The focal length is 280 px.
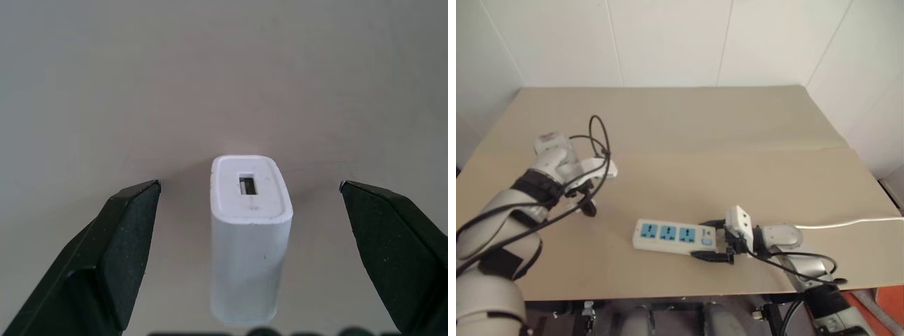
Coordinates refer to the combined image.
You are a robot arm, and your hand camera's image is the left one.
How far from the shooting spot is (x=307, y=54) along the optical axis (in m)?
0.089

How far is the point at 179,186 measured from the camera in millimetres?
111

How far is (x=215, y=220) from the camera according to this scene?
3.13 inches

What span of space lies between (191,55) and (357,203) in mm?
73

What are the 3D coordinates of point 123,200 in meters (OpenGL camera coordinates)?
(-0.028, -0.009, -0.077)

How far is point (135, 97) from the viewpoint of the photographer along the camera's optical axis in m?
0.095

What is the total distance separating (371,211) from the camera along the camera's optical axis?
0.084m

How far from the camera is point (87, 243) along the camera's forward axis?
64 mm

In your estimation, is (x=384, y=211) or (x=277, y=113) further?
(x=277, y=113)

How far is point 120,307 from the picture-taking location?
6.7 cm

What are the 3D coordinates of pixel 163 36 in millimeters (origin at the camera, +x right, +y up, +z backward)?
(-19, 41, -86)

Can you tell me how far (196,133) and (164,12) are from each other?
0.040m

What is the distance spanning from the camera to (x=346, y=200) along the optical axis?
0.097m

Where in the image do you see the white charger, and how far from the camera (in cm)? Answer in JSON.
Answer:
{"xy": [250, 236], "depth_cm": 7.8}

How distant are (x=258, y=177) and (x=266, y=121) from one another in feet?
0.070

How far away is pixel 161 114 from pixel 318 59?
56mm
